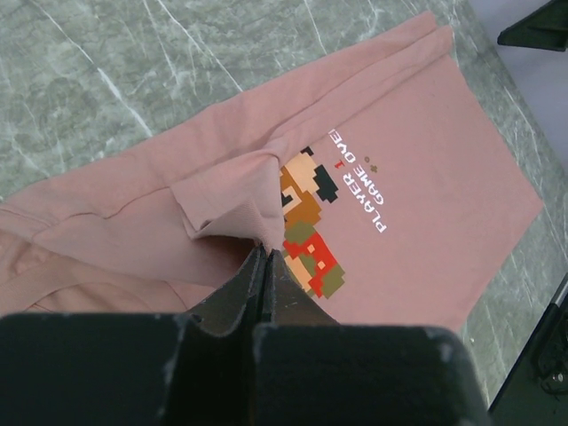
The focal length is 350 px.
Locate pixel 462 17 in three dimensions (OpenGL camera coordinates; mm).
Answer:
(313, 345, -598)

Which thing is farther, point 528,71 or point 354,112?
point 528,71

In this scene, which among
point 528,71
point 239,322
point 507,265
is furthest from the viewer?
point 528,71

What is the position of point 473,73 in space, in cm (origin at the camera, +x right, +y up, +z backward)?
(31.8, 23.7, -57.3)

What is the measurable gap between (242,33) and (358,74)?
0.154 m

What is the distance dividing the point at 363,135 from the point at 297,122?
9.2cm

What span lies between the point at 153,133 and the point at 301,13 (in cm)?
25.3

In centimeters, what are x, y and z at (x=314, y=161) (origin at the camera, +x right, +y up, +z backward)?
(3.5, 6.0, -38.3)

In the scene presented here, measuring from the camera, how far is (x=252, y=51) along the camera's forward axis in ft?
1.251

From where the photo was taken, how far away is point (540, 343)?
48.6cm

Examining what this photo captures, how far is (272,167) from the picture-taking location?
0.329 meters

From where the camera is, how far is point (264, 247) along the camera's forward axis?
148mm

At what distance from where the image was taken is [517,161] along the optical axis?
22.50 inches

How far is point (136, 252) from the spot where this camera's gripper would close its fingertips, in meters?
0.168

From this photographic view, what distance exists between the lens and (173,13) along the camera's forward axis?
34.8cm

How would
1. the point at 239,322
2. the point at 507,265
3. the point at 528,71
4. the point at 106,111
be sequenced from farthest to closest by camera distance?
the point at 528,71 > the point at 507,265 > the point at 106,111 > the point at 239,322

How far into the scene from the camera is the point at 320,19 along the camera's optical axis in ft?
1.445

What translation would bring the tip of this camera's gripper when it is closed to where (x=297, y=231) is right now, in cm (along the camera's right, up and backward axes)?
(2.1, 0.2, -20.5)

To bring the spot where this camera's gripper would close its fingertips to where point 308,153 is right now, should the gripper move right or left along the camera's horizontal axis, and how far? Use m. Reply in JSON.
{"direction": "right", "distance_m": 0.034}

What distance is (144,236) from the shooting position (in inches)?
11.06

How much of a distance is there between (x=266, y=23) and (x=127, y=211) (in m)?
0.271

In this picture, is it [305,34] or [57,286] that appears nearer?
[57,286]

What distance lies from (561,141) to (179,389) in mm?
803

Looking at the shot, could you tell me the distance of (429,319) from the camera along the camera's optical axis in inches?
15.91

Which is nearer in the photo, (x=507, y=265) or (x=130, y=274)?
(x=130, y=274)

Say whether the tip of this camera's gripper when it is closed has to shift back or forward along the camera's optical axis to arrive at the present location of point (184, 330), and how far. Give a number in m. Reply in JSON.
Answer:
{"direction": "back", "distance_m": 0.111}

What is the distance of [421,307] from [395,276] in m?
0.050
